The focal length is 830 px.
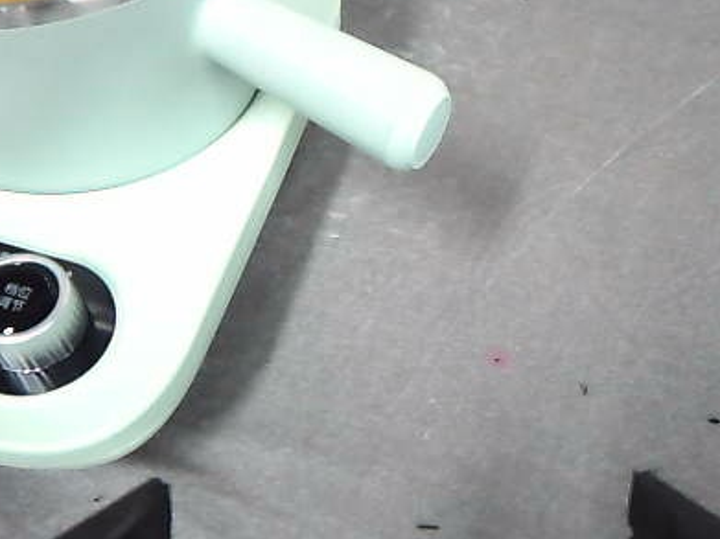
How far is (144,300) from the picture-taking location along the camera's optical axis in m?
0.29

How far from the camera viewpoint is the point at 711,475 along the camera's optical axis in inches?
12.63

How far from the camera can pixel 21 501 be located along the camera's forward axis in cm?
30.6

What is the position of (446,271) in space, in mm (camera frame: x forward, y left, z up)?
(365, -38, -1)

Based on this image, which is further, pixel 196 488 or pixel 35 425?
pixel 196 488

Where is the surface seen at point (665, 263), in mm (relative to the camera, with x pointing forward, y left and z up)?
(371, -138, 3)

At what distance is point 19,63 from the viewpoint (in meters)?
0.25

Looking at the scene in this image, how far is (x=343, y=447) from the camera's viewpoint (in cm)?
32.1

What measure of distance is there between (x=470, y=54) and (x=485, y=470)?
223 mm

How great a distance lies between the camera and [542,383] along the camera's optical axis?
13.35 inches

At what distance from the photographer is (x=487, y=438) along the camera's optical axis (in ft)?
1.07

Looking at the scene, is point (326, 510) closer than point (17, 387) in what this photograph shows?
No

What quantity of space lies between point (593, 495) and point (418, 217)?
14.4cm

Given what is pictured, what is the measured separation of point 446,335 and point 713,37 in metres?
0.24

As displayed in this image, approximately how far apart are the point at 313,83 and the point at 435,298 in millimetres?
127

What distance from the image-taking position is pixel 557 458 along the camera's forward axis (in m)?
0.32

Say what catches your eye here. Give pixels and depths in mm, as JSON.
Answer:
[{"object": "dial", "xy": [23, 308], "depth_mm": 263}]

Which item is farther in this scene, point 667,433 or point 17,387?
point 667,433
